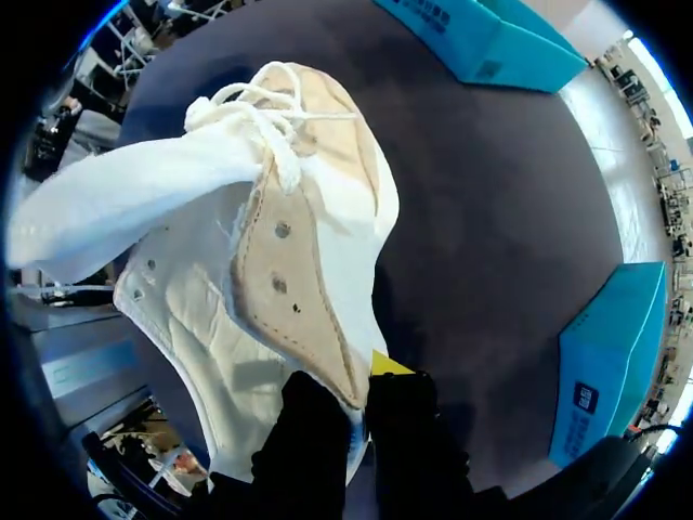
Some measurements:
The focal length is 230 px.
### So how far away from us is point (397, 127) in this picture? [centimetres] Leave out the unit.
23.3

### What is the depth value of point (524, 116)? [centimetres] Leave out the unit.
24.3

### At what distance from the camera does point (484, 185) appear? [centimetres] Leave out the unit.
23.6

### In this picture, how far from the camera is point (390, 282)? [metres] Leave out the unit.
0.230

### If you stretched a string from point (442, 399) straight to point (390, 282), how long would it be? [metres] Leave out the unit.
0.160

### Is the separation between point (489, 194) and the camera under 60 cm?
Yes

